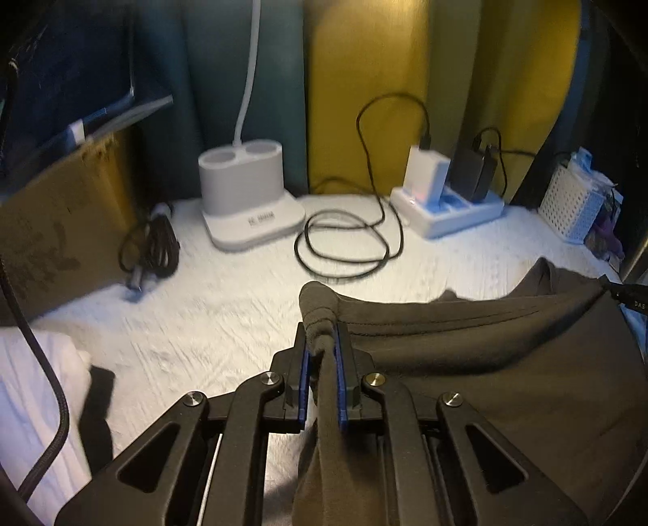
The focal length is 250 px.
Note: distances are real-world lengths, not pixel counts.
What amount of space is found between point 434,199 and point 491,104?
17.9 centimetres

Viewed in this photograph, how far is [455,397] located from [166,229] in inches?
10.19

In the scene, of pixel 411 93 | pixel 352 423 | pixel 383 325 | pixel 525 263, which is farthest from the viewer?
pixel 525 263

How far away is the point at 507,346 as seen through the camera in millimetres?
139

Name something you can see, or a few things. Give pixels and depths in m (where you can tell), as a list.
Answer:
- black cable (344, 247)
- white bumpy cover (203, 324): 0.167 m
- white holder (247, 190): 0.236 m
- dark brown garment (486, 344): 0.140 m

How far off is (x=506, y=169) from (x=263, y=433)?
0.423 meters

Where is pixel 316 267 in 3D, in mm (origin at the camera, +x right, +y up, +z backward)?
(-5, 1, -215)

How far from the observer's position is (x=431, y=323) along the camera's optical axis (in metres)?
0.154

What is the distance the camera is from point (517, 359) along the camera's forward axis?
13.3 cm

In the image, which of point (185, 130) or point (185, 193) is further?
point (185, 193)

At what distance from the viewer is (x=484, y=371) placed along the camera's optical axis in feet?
0.431

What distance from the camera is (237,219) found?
0.240 meters

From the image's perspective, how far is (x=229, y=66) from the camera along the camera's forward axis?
0.164 meters

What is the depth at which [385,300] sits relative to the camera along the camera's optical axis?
194mm

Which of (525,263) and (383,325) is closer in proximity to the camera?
(383,325)

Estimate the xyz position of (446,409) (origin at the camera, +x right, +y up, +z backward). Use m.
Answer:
(0.038, -0.043, -0.060)

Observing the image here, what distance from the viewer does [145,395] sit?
4.73 inches

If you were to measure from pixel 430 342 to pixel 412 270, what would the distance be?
9.1cm
